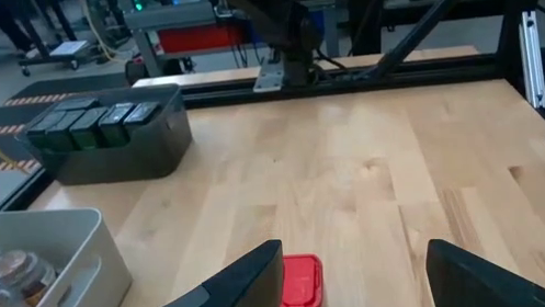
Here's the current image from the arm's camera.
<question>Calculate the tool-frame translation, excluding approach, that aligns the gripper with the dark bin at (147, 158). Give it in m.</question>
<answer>0.24 left; 0.06 down</answer>
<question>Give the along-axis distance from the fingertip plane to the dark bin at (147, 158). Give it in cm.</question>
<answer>36</answer>
